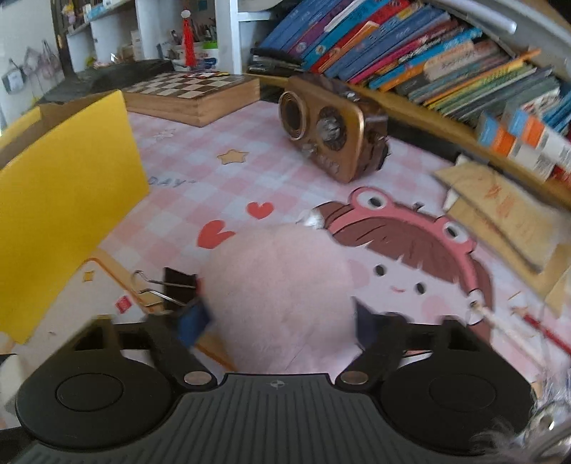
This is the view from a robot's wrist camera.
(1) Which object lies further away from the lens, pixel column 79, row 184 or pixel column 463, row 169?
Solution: Pixel column 463, row 169.
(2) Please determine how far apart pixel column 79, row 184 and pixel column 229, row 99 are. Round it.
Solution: Approximately 0.29 meters.
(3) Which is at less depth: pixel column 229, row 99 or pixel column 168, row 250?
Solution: Pixel column 168, row 250.
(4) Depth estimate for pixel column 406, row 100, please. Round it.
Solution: Approximately 0.38 meters.
